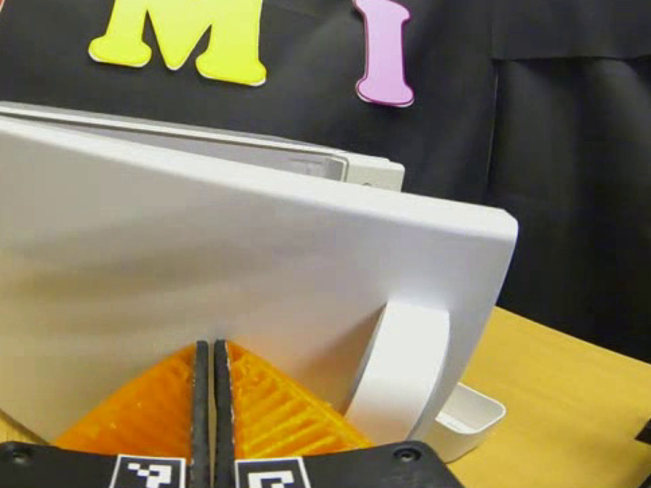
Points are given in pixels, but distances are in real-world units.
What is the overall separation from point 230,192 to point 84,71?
0.65 meters

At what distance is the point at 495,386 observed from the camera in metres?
0.44

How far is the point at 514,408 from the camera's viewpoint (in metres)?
0.40

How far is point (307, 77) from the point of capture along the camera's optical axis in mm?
805

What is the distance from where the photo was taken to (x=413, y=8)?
2.904ft

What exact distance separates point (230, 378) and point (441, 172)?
102.9 cm

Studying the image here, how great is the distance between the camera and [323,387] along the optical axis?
0.15 meters

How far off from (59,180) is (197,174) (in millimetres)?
62

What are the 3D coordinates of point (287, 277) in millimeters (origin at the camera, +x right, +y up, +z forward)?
(-12, -13, 143)

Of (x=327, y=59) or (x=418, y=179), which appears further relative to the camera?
(x=418, y=179)

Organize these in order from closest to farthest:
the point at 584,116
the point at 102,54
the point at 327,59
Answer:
the point at 102,54
the point at 327,59
the point at 584,116

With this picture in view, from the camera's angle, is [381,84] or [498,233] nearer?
[498,233]

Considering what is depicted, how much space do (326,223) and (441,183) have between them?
1.00 metres

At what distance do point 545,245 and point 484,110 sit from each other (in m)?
0.45

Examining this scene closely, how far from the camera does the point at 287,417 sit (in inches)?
4.28

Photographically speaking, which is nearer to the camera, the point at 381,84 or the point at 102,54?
the point at 102,54

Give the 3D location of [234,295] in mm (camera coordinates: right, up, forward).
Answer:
(-31, -21, 147)

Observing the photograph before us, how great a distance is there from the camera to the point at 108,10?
562 mm

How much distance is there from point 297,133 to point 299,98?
0.08 m

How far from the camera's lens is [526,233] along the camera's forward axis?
107.8 centimetres

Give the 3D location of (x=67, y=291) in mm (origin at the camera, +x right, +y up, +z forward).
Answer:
(-107, -28, 159)

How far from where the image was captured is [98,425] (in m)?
0.09

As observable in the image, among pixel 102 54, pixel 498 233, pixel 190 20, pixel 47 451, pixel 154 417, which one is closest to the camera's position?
pixel 47 451
